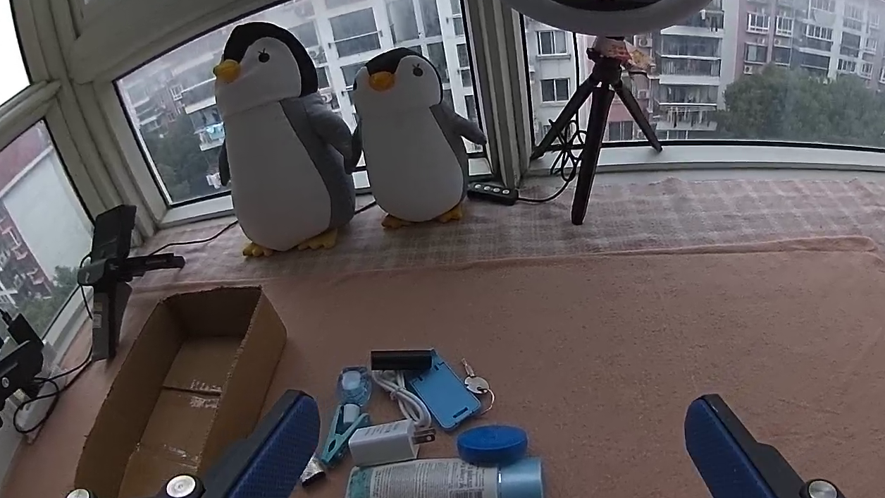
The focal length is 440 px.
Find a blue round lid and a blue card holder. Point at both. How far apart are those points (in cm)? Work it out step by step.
Blue round lid: at (492, 443), depth ≈ 27.9 cm
Blue card holder: at (444, 397), depth ≈ 34.3 cm
Difference in the image plane ≈ 4.2 cm
Depth difference = 34.3 - 27.9 = 6.4 cm
Straight-line distance = √(difference in the image plane² + depth difference²) = √(4.2² + 6.4²) = 7.7 cm
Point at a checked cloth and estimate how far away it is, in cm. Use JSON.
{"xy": [851, 217], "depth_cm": 46.1}
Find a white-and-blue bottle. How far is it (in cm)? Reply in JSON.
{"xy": [446, 490], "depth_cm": 26.1}
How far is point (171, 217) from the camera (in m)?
0.654
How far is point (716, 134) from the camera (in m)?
0.590
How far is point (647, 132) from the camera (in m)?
0.547
